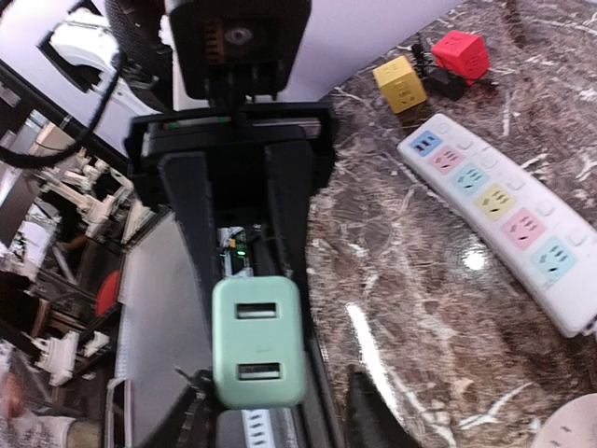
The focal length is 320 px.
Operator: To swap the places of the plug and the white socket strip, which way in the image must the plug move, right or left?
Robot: Right
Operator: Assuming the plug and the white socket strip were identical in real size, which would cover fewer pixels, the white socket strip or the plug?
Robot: The white socket strip
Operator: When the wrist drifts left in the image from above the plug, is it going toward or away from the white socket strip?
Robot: Away from
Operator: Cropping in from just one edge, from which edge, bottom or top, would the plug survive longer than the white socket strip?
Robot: Top
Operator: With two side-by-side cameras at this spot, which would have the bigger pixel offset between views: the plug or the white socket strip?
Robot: The plug
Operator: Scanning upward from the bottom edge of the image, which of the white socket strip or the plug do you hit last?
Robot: The white socket strip
